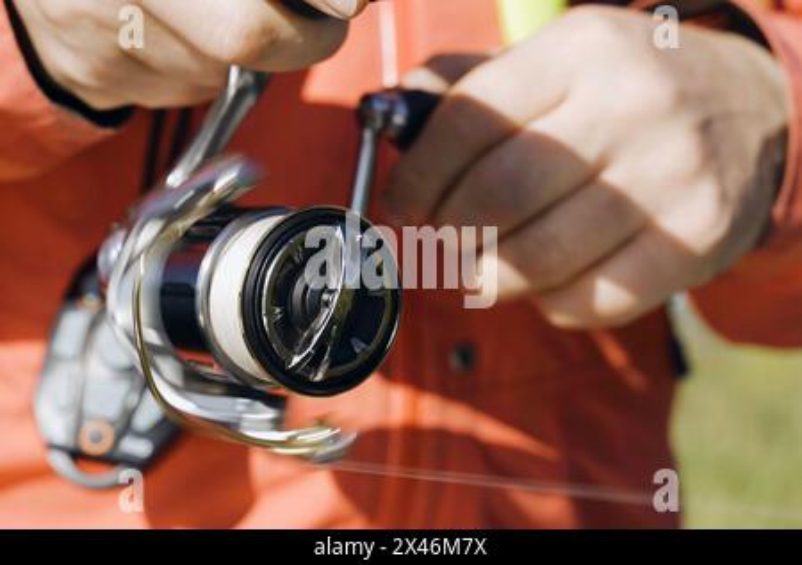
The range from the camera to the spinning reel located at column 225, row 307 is 47.5 cm.
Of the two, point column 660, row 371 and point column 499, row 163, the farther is point column 660, row 371.
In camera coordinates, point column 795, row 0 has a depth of 71.1 cm.
